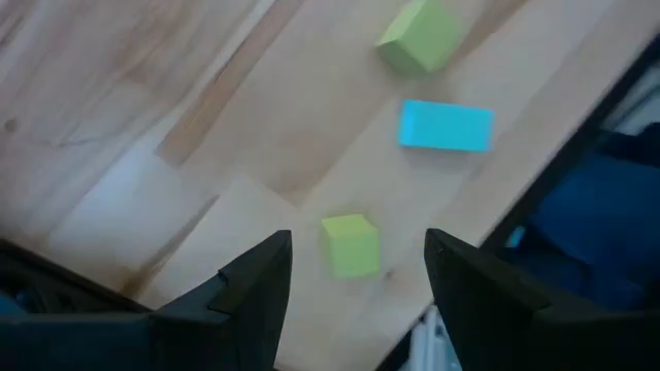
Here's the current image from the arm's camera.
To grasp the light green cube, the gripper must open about 0.033 m.
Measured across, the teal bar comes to 0.029 m.
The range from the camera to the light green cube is 0.203 m.
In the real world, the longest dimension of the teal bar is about 0.062 m.
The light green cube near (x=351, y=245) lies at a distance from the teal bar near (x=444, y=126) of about 0.097 m.
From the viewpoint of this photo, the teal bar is 0.214 m away.
